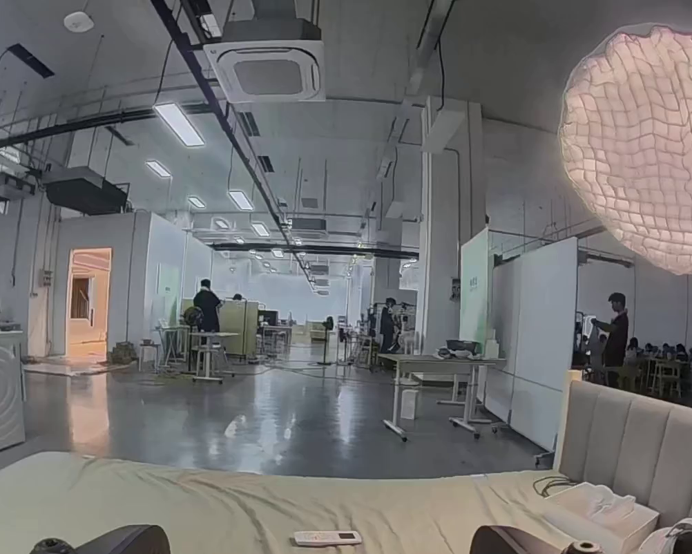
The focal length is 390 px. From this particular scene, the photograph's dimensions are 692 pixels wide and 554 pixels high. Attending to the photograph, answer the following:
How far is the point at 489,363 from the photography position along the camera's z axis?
370.1 cm

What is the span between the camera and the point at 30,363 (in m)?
5.435

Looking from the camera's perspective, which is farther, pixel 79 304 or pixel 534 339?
pixel 79 304

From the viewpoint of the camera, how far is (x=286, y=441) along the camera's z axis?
3025mm

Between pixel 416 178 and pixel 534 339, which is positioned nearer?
pixel 534 339

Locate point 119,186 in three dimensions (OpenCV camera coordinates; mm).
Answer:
(-4461, -2008, 6972)

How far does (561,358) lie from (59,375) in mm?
6591

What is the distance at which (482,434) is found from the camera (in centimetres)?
344.2

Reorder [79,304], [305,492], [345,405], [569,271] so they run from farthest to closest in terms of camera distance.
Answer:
[79,304]
[345,405]
[569,271]
[305,492]

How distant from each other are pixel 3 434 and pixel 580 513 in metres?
3.191

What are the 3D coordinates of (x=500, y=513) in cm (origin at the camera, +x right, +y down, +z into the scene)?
(45.4, 64.9, 91.7)

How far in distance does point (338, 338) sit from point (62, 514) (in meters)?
6.363

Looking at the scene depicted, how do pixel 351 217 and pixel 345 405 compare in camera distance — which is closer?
pixel 345 405

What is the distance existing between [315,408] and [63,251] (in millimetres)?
6132

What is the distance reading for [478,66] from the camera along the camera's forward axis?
5.515 meters

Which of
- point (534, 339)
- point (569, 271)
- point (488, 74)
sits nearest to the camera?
point (569, 271)

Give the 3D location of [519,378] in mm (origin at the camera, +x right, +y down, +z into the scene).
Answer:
(1768, 957, 3626)

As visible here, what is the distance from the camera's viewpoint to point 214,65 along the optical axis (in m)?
3.203

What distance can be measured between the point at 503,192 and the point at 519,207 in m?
0.409

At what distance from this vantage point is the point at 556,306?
304.3 centimetres

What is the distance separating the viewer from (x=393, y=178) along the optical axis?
25.357ft

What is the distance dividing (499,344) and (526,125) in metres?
4.932

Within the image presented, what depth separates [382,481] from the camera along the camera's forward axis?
115.3 cm
